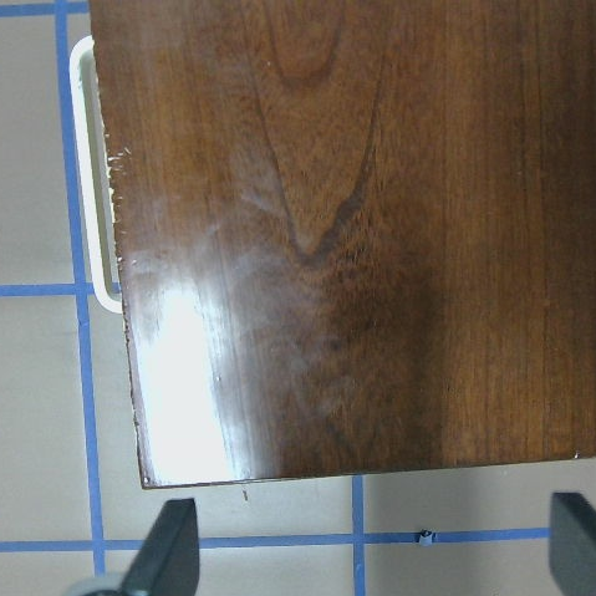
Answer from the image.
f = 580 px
Horizontal alignment with the white handle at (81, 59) requires moving which way, left or right?

left

How big a vertical shift, in the end effector's frame, aims the gripper at the white handle in inches? Just the number. Count down as positive.

-7.2

Along the gripper's pointing direction, how far is the fingertip plane from the white handle in inches? Just the number.

8.5

